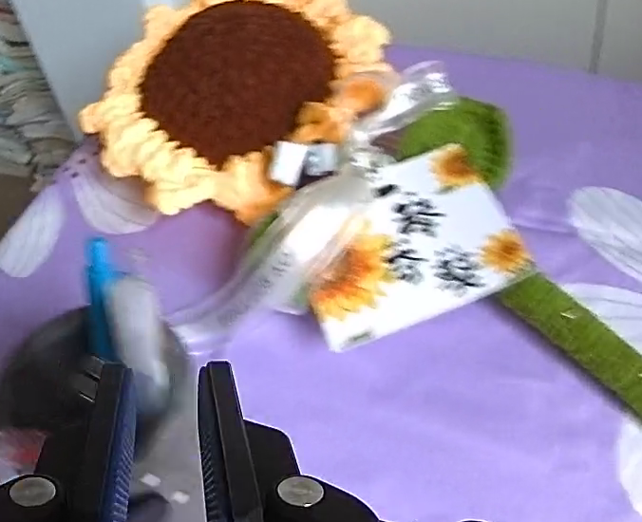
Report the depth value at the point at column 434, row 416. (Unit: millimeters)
266
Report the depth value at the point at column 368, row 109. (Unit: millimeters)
325
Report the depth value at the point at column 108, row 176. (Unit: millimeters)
387
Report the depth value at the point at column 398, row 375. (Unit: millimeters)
280
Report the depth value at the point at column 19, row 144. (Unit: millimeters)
1094
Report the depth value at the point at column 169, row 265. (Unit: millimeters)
335
